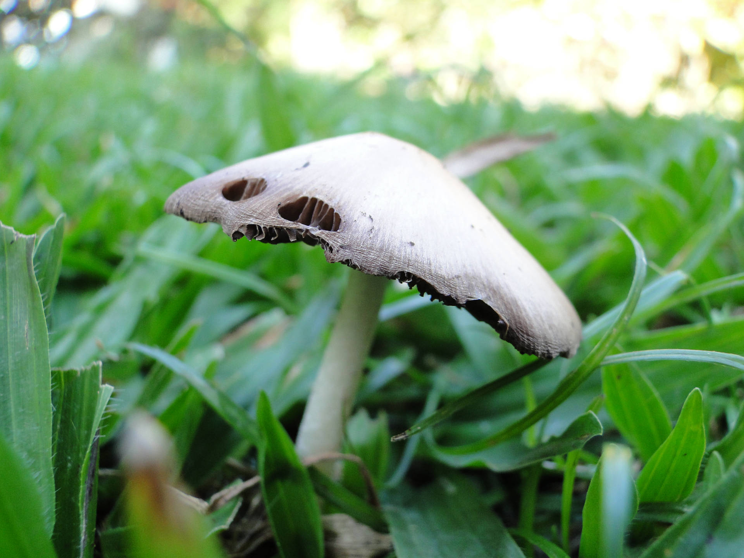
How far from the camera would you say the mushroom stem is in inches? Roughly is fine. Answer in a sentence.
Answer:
The mushroom stem is at a depth of 4 inches.
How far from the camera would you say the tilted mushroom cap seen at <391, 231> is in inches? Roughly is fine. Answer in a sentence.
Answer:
The tilted mushroom cap seen at <391, 231> is at a depth of 3 inches.
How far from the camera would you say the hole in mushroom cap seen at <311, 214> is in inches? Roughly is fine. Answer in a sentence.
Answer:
The hole in mushroom cap seen at <311, 214> is at a depth of 3 inches.
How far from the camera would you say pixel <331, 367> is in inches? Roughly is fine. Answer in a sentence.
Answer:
Pixel <331, 367> is at a depth of 4 inches.
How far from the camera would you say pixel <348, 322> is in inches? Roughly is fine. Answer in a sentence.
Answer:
Pixel <348, 322> is at a depth of 4 inches.
